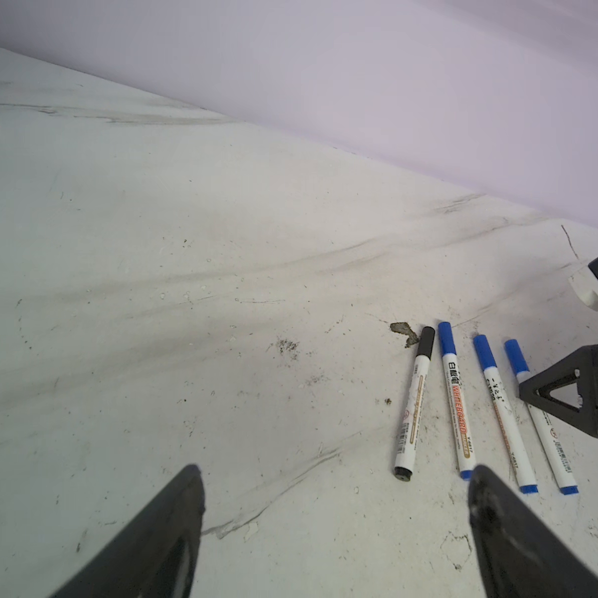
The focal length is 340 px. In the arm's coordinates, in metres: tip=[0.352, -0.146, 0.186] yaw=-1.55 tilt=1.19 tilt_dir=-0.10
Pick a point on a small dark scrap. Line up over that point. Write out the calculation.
Small dark scrap: at (405, 331)
Spot straight below the gripper: (263, 552)
Error right in the picture ≈ 0.119 m
Error up in the picture ≈ 0.172 m
Picture right, in the arm's axes = (cos(yaw), sin(yaw)) = (cos(-1.55), sin(-1.55)) = (0.021, -1.000)
Picture up, in the arm's axes = (-sin(yaw), cos(yaw)) = (1.000, 0.021)
Move = error right * picture right + error up * picture up = 0.119 * (0.021, -1.000) + 0.172 * (1.000, 0.021) = (0.174, -0.115) m
Goal = tip + move = (0.352, -0.146) + (0.174, -0.115) = (0.526, -0.261) m
Distance to move = sqrt(0.174^2 + (-0.115)^2) = 0.209 m
Already lined up (within 0.02 m)? 0.209 >= 0.02, so no
